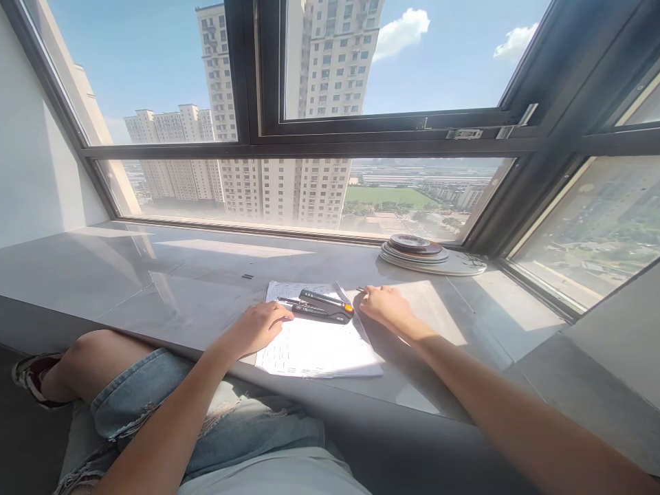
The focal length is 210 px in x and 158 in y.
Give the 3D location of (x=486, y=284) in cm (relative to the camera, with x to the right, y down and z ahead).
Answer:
(42.0, 13.8, 73.7)

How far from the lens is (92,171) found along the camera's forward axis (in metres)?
0.80

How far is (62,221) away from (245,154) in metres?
1.03

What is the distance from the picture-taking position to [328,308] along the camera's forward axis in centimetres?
47.4

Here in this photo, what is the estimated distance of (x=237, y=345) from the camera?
332 mm

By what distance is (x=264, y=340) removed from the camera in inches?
14.79

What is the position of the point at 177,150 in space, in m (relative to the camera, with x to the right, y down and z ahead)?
(-0.624, -0.539, 0.758)

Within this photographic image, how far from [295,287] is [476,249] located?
728 mm

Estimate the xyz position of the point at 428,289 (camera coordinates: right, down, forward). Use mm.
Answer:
(250, 148, 662)

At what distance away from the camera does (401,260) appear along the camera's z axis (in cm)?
79.0

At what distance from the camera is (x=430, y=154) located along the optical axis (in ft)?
2.50

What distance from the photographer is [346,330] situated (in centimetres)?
46.1

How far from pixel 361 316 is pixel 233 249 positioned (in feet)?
1.69

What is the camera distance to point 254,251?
2.428 feet

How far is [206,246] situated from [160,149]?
59.4 centimetres

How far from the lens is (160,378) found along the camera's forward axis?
307 millimetres
